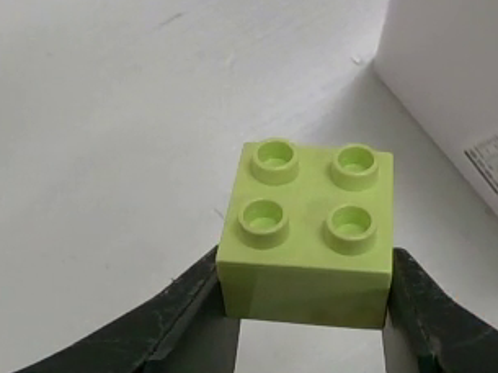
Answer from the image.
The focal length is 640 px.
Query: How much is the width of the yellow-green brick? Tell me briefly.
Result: About 0.032m, judging by the image.
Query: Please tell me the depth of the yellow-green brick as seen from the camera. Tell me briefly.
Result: The camera is 0.115m from the yellow-green brick.
